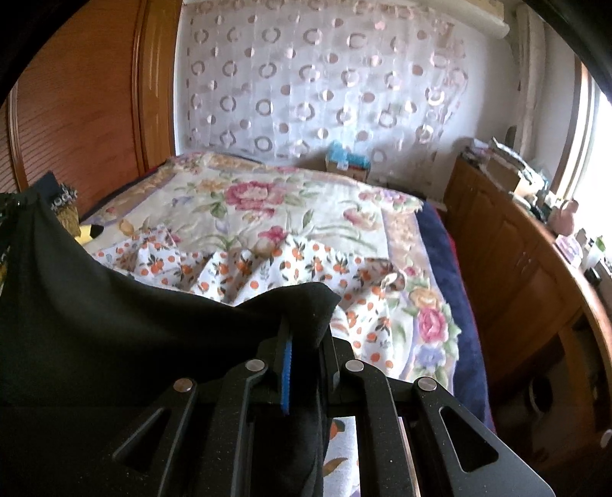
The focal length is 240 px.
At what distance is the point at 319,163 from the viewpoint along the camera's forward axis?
186.2 centimetres

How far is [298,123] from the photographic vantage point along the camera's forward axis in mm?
1648

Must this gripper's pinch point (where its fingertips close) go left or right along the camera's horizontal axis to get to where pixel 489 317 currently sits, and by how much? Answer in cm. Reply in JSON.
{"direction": "right", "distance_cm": 103.9}

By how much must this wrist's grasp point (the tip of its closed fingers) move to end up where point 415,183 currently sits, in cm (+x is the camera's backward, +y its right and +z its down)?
(-169.6, 94.3, -73.4)

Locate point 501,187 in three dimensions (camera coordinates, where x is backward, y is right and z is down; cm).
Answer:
(-106.4, 119.8, -47.7)

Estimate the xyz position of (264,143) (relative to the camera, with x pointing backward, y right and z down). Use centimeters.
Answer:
(-179.8, -30.0, -99.3)

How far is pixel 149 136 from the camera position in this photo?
94.0 centimetres

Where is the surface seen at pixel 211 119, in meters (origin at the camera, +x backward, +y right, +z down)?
(-1.668, -0.744, -1.216)

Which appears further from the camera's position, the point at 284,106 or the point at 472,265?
the point at 284,106

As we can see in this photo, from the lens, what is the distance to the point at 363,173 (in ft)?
5.29

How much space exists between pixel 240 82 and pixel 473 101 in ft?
5.87

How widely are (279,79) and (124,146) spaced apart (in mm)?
1197

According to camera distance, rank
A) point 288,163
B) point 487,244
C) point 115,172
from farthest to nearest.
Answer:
point 288,163, point 487,244, point 115,172

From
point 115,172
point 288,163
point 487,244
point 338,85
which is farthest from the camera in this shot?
point 288,163

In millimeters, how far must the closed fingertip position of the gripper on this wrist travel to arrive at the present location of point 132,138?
1230

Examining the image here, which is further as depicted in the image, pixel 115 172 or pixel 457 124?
pixel 457 124

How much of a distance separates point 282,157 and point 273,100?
1.610 ft

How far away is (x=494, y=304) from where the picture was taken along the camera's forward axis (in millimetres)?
1031

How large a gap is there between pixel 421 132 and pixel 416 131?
43mm

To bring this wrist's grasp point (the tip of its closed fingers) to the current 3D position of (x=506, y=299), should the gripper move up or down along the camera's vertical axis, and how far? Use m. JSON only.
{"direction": "down", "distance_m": 0.131}

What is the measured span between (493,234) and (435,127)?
3.122ft

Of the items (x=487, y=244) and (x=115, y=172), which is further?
(x=487, y=244)

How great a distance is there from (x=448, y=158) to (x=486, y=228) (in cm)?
78.3

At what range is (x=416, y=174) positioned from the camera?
176.5 centimetres

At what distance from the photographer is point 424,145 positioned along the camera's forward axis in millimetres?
1582

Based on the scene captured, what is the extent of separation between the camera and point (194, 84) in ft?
4.70

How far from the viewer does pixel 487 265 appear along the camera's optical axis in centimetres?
113.4
